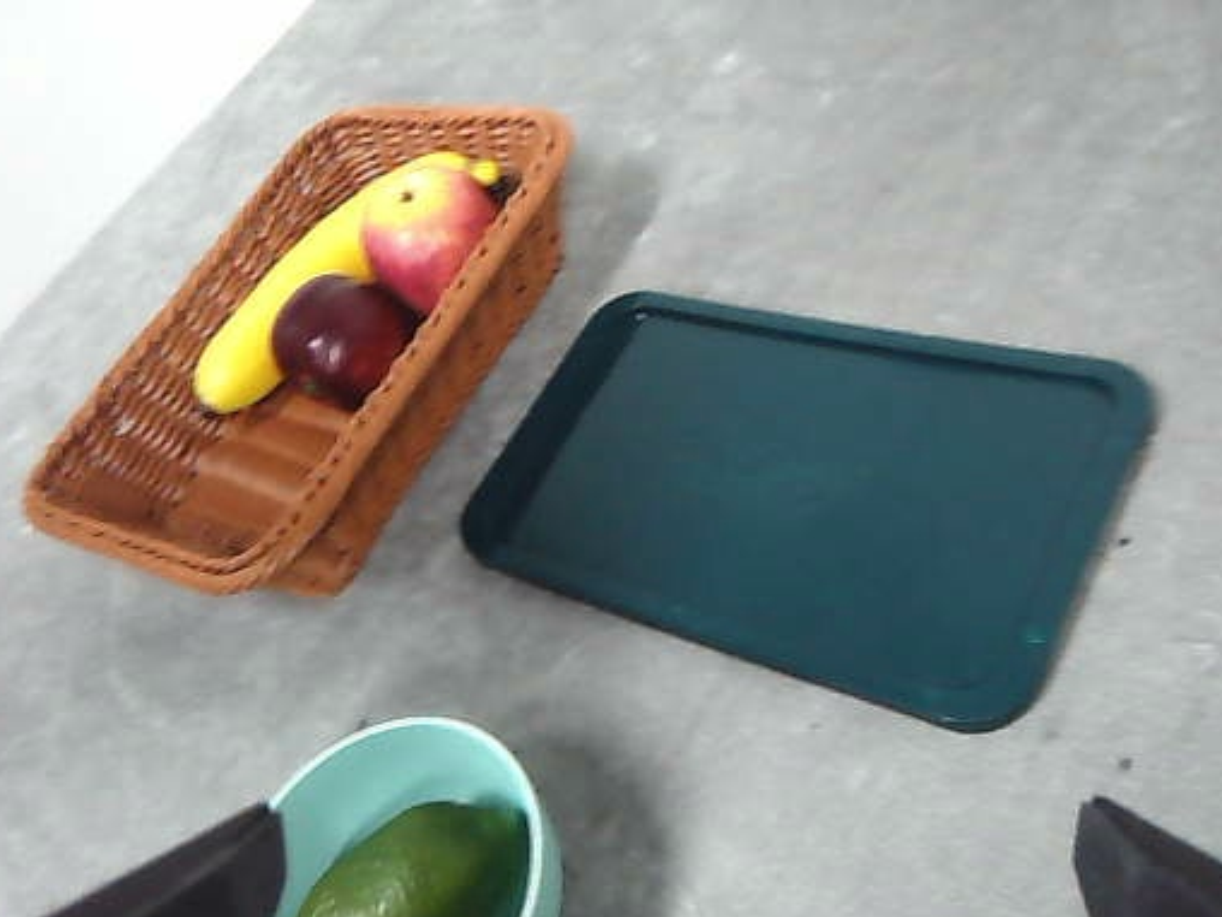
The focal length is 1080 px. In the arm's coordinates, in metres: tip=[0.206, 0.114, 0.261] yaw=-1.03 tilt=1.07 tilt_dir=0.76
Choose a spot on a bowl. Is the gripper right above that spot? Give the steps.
Bowl: pixel (376, 766)
Spot straight below the gripper: below the image
Offset right in the image ≈ -0.189 m
Offset up in the image ≈ 0.131 m
Image right, in the arm's axes = (cos(yaw), sin(yaw)) = (cos(-1.03), sin(-1.03)) = (0.515, -0.857)
Image up, in the arm's axes = (-sin(yaw), cos(yaw)) = (0.857, 0.515)
Move = offset right × image right + offset up × image up = -0.189 × (0.515, -0.857) + 0.131 × (0.857, 0.515) = (0.015, 0.229) m
Target = tip + move = (0.206, 0.114) + (0.015, 0.229) = (0.221, 0.343) m
Length of the move = √(0.015² + 0.229²) = 0.229 m
Lined up (within 0.02 m)? 0.229 ≥ 0.02, so no
